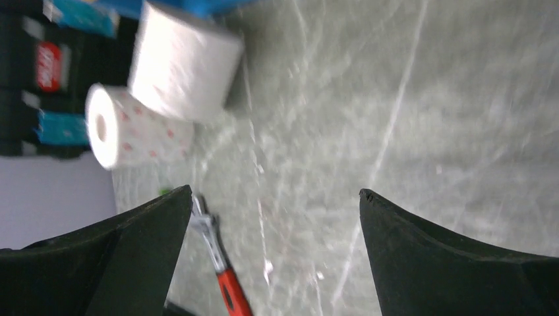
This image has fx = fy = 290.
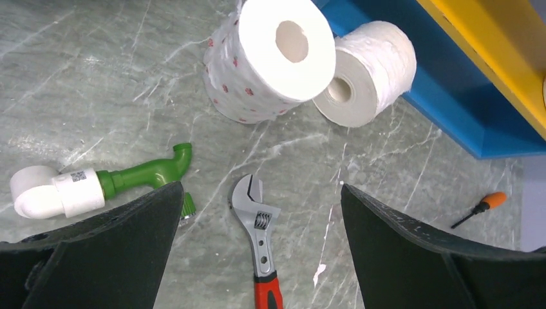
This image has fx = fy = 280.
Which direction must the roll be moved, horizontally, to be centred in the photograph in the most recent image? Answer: left
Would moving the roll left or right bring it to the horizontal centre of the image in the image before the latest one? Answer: right
